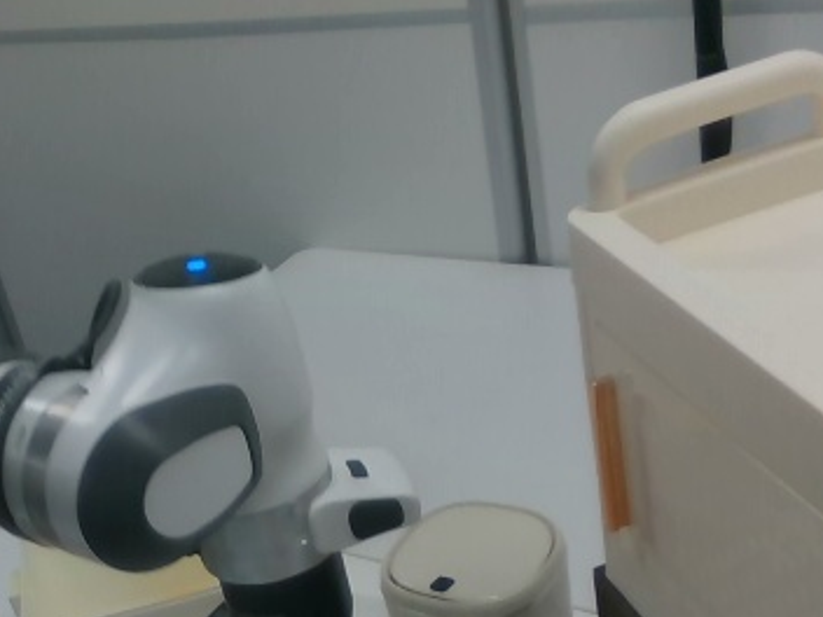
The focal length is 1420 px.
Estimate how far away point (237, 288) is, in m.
0.717
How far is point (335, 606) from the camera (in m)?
0.828
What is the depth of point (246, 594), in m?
0.813
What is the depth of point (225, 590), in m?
0.826
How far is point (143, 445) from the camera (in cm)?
68.3
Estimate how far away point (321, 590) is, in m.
0.816
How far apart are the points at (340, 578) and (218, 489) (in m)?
0.144
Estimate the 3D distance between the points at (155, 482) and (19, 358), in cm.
13.6
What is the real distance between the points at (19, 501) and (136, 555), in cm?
6.8
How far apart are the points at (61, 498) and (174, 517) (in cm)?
5.6
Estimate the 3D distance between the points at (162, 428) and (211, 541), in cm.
12.1
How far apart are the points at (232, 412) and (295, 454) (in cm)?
6.9
